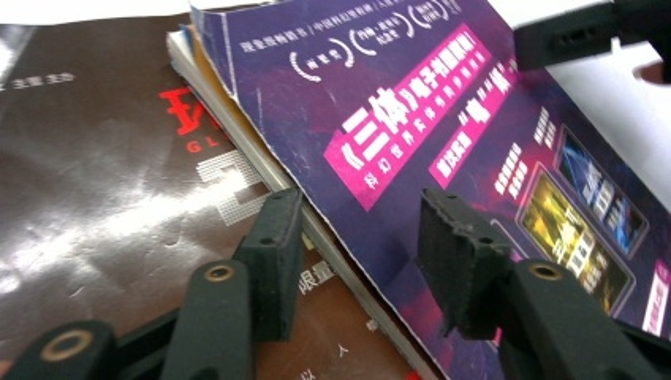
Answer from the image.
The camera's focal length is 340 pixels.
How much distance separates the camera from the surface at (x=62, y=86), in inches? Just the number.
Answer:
3.9
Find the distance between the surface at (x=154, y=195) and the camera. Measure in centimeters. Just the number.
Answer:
10.0
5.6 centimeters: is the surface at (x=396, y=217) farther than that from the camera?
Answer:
yes
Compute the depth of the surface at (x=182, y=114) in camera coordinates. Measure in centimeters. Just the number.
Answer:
11.1
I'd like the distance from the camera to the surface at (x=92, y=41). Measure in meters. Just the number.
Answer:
0.106
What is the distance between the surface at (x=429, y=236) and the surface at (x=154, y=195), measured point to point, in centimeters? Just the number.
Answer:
7.9
